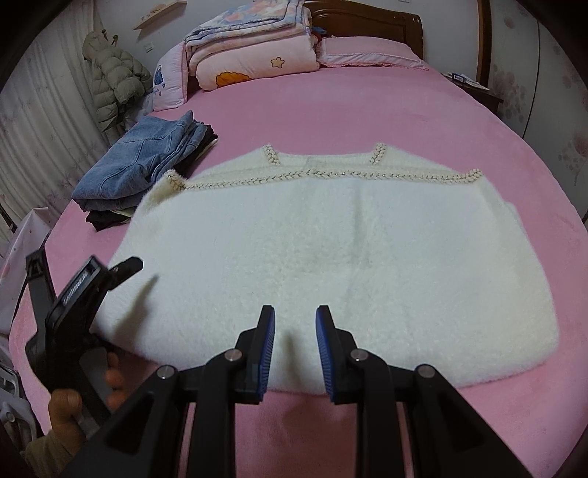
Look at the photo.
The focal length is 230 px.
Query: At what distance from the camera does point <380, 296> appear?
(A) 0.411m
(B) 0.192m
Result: (B)
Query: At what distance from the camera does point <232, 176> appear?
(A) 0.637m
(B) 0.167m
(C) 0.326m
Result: (C)
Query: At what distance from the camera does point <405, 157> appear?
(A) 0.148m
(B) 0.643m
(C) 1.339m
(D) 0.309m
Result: (D)
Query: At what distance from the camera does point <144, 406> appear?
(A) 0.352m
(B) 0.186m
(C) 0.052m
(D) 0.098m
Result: (C)
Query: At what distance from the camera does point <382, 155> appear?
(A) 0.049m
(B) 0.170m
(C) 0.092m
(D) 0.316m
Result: (D)
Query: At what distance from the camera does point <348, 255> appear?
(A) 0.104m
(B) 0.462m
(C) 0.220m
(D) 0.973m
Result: (C)
